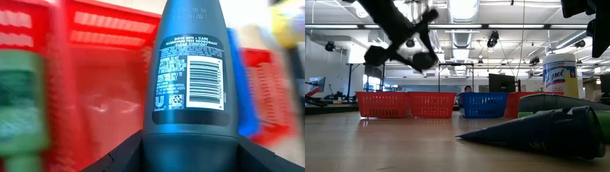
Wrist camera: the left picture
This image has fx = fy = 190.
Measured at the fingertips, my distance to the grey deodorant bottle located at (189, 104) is 4 centimeters.
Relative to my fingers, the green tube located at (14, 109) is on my left.
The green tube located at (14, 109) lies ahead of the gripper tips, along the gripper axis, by 5 centimeters.
